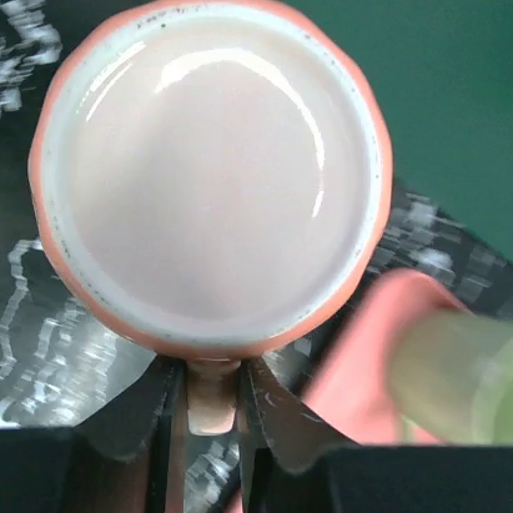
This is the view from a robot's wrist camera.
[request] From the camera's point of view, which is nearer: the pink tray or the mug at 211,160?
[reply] The mug
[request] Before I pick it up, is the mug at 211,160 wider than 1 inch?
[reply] Yep
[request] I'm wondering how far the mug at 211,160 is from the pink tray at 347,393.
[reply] Roughly 10.4 inches
